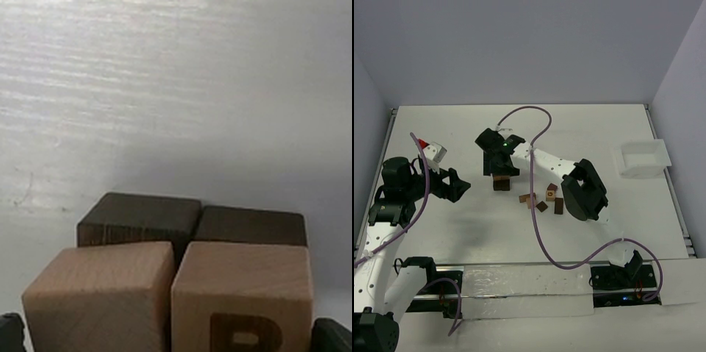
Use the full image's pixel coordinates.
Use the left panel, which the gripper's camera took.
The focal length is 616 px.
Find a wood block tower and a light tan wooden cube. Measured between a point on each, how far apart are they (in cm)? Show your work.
Wood block tower: at (172, 295), depth ≈ 13.2 cm
Light tan wooden cube: at (99, 324), depth ≈ 13.6 cm
Difference in the image plane ≈ 1.8 cm
Depth difference = 13.6 − 13.2 = 0.4 cm
Total distance = √(difference in the image plane² + depth difference²) = √(1.8² + 0.4²) = 1.8 cm
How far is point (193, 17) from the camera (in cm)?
16.3
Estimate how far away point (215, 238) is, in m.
0.15
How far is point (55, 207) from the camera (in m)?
0.19
